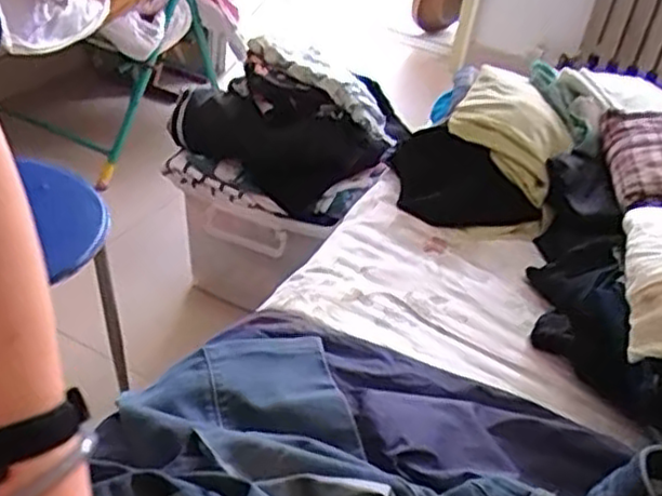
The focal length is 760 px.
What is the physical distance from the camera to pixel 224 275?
146.8 centimetres

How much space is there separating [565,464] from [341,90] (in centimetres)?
79.5

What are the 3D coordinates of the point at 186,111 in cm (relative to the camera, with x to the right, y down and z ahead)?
(-26.5, -25.0, 138.5)

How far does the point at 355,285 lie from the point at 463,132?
30.1 centimetres

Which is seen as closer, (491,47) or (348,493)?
(348,493)

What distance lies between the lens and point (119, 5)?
1659 millimetres

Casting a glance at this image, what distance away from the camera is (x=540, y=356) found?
0.820 m

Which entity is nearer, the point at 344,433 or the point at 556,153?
the point at 344,433

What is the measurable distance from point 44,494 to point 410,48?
2395mm

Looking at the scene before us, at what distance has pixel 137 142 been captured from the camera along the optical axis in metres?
2.192

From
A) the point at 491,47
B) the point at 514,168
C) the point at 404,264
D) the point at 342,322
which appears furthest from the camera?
the point at 491,47

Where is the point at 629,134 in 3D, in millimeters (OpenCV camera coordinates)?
(394, -150, 1020)

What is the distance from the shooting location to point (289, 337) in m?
0.781

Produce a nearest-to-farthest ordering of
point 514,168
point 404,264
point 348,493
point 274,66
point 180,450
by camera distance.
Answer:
point 348,493 < point 180,450 < point 404,264 < point 514,168 < point 274,66

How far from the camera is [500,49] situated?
7.448 ft

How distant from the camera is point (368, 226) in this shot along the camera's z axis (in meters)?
0.970

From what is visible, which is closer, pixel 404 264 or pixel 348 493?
pixel 348 493

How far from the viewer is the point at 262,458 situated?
1.853ft

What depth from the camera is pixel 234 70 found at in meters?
2.176

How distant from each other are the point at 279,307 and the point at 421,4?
194.2 centimetres

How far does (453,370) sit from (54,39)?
1122 mm

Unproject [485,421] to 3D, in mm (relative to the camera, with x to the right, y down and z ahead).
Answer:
(138, 157, 687)

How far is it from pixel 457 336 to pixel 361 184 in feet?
1.810
